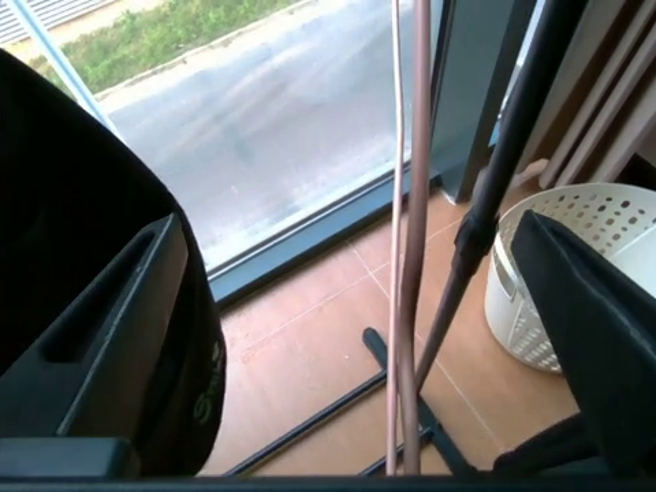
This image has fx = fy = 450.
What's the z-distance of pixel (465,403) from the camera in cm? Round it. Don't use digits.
One hundred eight centimetres
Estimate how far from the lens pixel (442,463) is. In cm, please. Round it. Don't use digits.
One hundred centimetres
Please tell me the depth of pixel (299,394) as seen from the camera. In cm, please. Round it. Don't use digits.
One hundred twelve centimetres
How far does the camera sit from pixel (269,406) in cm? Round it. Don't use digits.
One hundred twelve centimetres
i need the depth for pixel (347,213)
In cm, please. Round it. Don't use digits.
One hundred thirty-three centimetres
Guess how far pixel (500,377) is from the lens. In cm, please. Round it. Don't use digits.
One hundred ten centimetres
